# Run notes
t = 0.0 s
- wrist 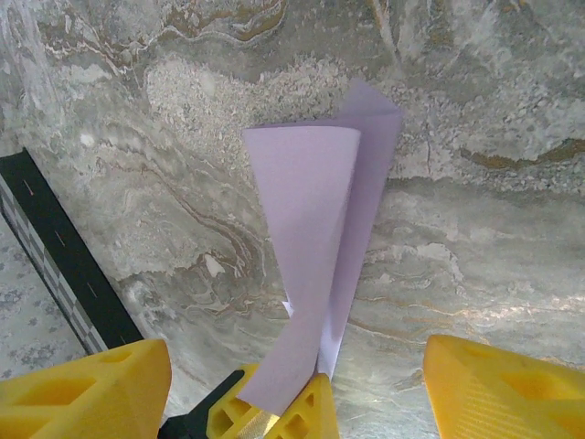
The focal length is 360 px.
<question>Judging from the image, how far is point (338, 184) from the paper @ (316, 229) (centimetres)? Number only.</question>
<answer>2.8</answer>
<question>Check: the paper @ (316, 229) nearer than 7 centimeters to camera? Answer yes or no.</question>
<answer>no</answer>
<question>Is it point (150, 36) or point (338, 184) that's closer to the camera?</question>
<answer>point (338, 184)</answer>
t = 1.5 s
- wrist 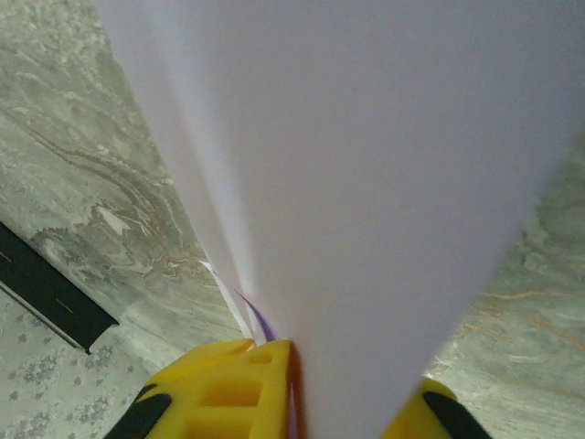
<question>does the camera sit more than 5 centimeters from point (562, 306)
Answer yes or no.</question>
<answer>yes</answer>
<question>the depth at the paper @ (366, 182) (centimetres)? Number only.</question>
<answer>6.8</answer>
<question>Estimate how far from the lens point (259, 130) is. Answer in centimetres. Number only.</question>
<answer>7.4</answer>
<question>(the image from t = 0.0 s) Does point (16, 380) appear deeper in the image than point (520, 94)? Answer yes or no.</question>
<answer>no</answer>
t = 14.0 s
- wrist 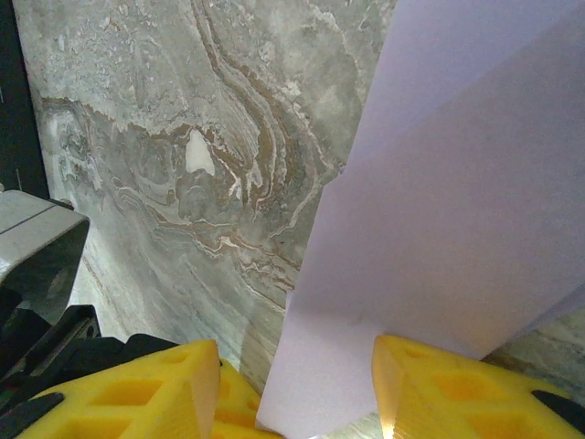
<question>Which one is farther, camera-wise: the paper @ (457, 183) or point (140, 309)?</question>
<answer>point (140, 309)</answer>
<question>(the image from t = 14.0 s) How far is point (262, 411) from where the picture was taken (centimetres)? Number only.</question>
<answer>13.6</answer>
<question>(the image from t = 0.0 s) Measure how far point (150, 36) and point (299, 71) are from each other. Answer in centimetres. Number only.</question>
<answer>10.8</answer>
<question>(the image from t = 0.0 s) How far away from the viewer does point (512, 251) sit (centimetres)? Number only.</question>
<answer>11.5</answer>
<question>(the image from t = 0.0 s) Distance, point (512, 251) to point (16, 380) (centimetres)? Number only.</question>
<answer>13.5</answer>
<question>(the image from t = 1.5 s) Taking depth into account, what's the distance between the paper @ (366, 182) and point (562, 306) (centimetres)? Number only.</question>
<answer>4.4</answer>
